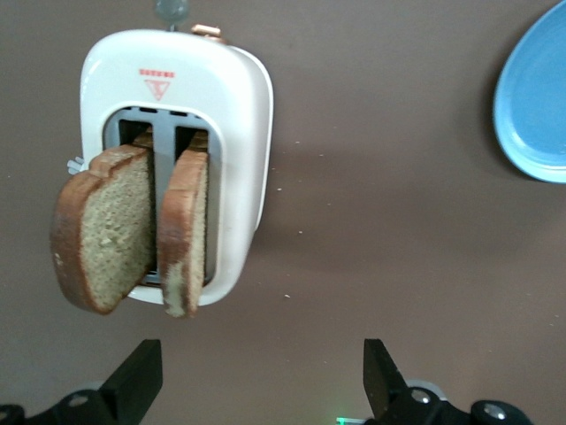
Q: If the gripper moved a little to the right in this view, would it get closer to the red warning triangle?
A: no
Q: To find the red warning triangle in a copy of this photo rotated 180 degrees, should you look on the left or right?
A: right
